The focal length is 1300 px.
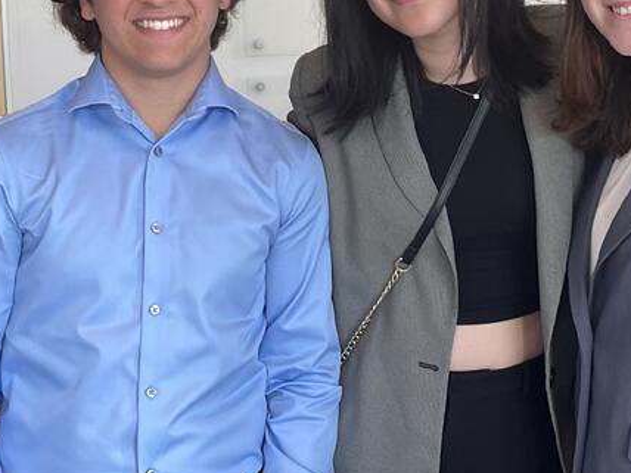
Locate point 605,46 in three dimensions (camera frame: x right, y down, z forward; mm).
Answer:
(371, -244, 1660)

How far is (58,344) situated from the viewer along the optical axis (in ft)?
5.17

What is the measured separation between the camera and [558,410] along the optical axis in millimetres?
1642

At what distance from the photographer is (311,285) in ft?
5.55

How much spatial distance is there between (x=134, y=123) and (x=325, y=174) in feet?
0.93

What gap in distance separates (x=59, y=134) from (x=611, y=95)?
27.2 inches

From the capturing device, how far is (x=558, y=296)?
5.33 feet

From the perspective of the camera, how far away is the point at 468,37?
174cm

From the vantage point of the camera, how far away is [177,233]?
62.9 inches

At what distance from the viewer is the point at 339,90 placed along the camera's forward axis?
179 centimetres

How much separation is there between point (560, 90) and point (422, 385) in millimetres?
419

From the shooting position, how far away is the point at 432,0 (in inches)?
66.9

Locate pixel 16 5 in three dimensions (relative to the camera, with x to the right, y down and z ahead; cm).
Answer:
(-75, -58, 334)

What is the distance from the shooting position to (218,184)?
5.34 feet

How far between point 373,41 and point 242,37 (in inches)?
63.0

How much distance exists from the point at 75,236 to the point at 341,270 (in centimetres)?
37

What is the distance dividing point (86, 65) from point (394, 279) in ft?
6.08

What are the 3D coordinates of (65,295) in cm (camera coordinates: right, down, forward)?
(-30, 7, 157)
